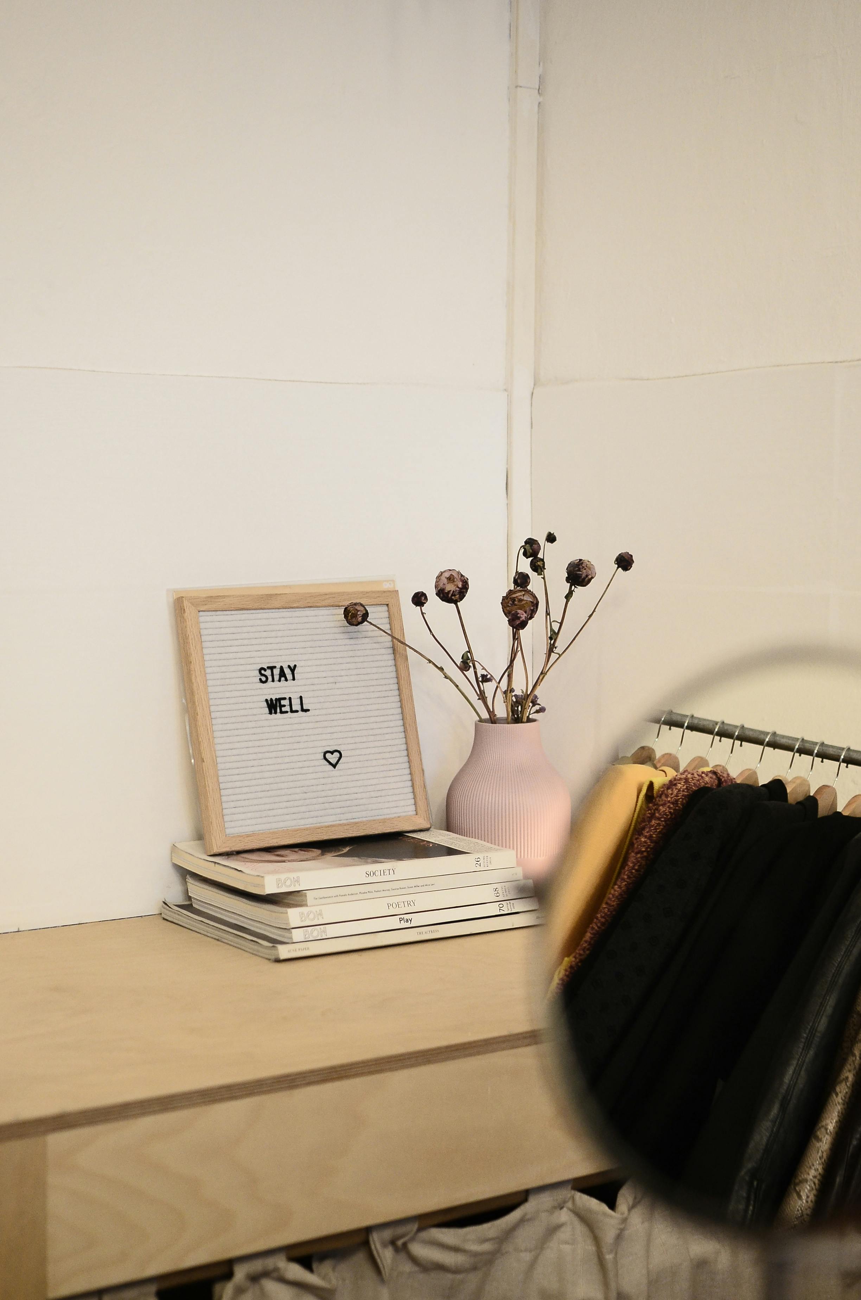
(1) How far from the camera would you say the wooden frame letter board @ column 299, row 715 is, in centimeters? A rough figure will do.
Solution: 206 centimeters
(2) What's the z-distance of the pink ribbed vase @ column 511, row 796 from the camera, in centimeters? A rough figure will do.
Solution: 206 centimeters
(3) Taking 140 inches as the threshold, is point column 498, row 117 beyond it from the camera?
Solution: No
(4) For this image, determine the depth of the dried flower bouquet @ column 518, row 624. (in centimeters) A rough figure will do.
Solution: 204 centimeters
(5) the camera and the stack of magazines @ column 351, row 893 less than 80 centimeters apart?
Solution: No
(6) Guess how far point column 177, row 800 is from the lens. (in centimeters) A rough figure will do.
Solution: 207 centimeters
